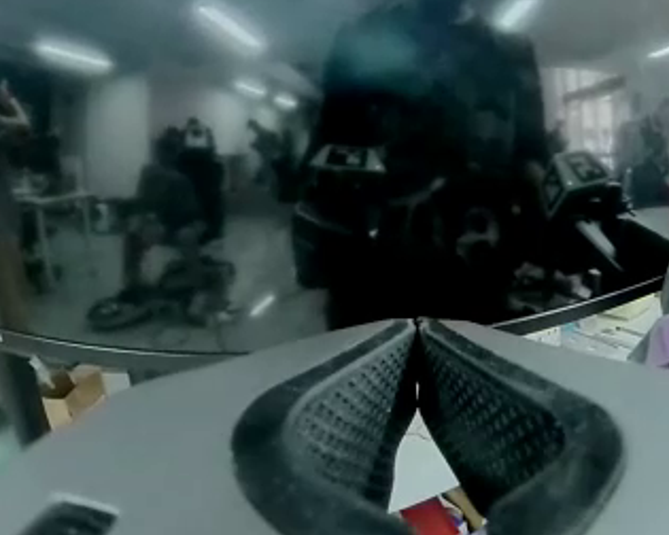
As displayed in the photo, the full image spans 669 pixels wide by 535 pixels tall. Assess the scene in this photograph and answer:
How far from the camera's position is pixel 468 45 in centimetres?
16.9

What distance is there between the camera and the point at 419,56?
174 millimetres

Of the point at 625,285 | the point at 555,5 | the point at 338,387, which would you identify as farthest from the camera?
the point at 625,285

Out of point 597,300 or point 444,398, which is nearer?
point 444,398

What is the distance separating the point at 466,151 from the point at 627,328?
1036mm

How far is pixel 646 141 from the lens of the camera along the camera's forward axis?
0.598ft

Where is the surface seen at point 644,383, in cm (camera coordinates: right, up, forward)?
(6.5, -3.2, 5.3)

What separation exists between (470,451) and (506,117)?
0.204 m

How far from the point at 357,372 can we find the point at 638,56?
13.22 inches

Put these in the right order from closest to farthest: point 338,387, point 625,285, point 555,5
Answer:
point 338,387 < point 555,5 < point 625,285

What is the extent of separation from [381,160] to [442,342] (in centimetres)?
13.8

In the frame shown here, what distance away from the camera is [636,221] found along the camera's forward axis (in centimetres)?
20.7

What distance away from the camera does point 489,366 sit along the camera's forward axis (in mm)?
78

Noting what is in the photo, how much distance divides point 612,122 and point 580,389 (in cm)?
25.5

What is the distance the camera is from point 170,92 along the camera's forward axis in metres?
0.185

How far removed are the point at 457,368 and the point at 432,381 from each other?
0.020 metres

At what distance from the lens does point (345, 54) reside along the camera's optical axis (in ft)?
0.574

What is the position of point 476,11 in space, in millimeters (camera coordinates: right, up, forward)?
(94, 176, 159)

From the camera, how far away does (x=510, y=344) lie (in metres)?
0.085

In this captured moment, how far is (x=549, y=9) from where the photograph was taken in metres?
0.153

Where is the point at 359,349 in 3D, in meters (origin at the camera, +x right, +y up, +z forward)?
(0.007, -0.024, 0.096)

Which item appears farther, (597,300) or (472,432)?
(597,300)

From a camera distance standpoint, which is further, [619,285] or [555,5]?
[619,285]
